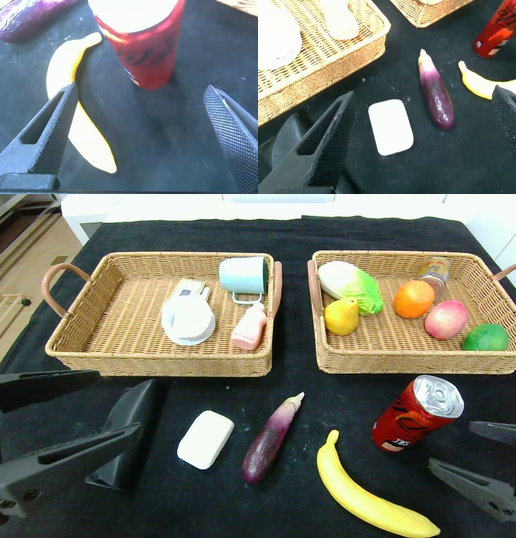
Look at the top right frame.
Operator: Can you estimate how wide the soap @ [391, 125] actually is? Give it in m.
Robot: 0.061 meters
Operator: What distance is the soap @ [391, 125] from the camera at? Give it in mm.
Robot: 296 millimeters
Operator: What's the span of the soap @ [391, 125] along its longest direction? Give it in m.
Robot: 0.086 meters
